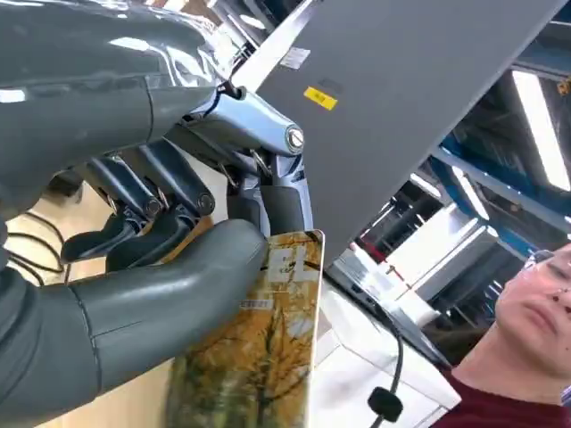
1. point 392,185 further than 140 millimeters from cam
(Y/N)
Y.
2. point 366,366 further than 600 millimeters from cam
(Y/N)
N.
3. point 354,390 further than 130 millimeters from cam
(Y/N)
Y.
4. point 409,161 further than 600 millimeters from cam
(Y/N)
N.
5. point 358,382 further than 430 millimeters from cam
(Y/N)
N.
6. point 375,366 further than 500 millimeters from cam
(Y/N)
N.
